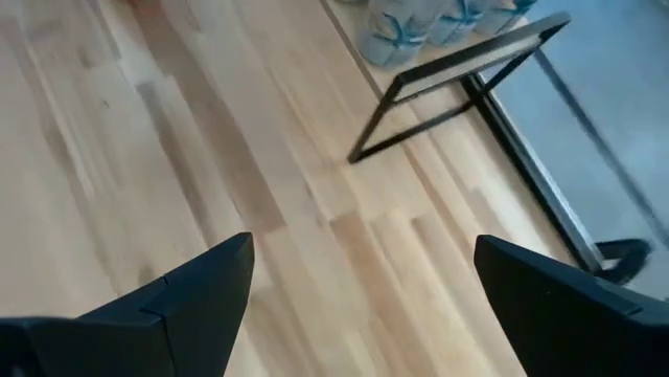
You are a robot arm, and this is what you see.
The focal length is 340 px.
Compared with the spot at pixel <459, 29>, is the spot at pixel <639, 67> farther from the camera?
yes

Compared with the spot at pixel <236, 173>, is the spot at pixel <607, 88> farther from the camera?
yes

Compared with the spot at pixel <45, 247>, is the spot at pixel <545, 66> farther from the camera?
yes

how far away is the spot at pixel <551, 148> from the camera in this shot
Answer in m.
It's 1.60 m away.

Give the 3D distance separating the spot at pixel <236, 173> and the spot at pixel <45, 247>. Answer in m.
It's about 0.20 m.

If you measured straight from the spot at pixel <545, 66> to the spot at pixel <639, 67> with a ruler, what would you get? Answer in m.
Around 0.63 m, point to point.

